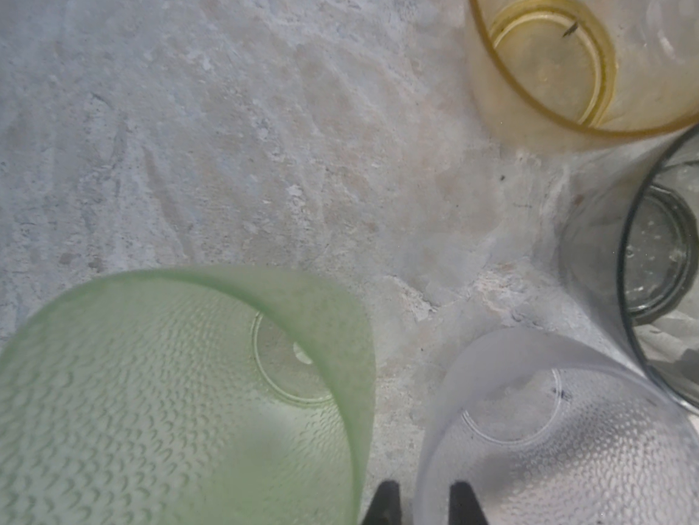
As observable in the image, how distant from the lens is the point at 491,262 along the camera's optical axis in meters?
0.17

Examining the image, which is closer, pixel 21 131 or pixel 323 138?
pixel 323 138

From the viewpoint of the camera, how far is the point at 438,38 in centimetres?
16.5

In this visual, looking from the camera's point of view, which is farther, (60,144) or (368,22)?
(60,144)

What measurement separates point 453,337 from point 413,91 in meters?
0.10

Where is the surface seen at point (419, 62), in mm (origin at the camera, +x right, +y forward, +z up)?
(30, 167, 77)

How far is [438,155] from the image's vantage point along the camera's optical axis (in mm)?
168

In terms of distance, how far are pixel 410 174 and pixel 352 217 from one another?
3.0 cm

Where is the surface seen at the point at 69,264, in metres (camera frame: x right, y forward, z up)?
(-0.118, 0.206, -0.001)

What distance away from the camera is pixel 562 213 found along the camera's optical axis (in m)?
0.16

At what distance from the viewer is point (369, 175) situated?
0.17 meters

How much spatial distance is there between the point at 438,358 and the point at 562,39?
133 millimetres

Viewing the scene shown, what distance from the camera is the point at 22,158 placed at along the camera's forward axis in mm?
205

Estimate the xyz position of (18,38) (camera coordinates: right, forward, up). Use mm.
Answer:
(-132, 201, 87)

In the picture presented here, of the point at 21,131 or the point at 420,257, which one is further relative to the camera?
the point at 21,131

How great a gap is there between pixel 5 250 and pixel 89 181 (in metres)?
0.05

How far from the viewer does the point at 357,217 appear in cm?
17.7

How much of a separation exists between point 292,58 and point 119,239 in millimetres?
104

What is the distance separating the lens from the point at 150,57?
190mm

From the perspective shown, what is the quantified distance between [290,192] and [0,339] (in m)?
0.14

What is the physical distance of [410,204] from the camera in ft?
0.56
